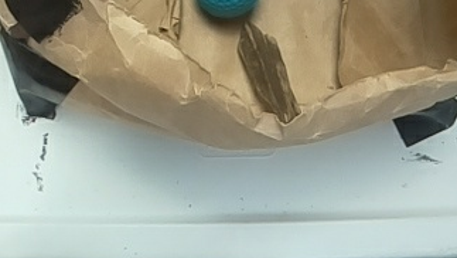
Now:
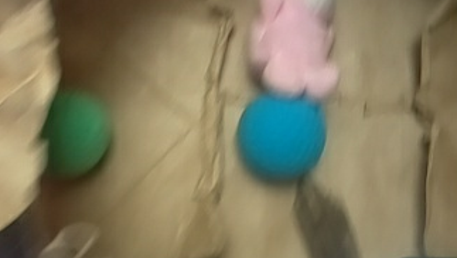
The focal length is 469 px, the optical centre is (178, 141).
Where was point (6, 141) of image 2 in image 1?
out of view
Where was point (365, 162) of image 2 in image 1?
[296, 14]
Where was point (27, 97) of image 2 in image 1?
out of view
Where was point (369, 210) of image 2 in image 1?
[298, 51]
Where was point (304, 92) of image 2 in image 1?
out of view
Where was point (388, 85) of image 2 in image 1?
out of view
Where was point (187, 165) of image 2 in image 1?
[153, 12]
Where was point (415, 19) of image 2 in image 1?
out of view
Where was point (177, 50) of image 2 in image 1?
out of view
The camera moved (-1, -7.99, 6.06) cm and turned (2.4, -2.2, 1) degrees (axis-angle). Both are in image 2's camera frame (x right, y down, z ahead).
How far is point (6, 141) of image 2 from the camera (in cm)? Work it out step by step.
Match in image 1: out of view, so can't triangulate
Estimated depth: about 13.2 cm
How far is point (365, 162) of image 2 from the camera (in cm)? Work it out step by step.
Match in image 1: (296, 14)
Lens distortion: small
With the camera's turn undone = (296, 14) rotated by (-2.4, 2.2, -1) degrees = (312, 31)
Shift in y = 31 - 162 = -131 px
Pixels from centre = 31 - 141 = -110 px
Depth = (focal length * move down - pixels from centre * move ahead) / shift = (469 * (-7.99) - (-110) * 6.06) / (-131) = (-3747.31 - (-666.6)) / (-131) = -3080.71 / (-131) = 23.5 cm
